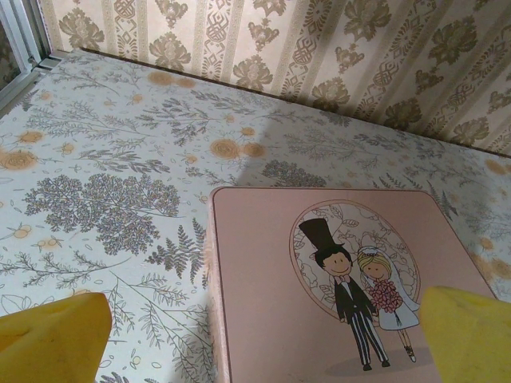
How far does the hand have to reach forward to get level with the pink box at (264,271)?
4.6 in
If the jaws kept going straight ahead, would they pass within 2 in of the pink box at (264,271)? (yes/no)
no
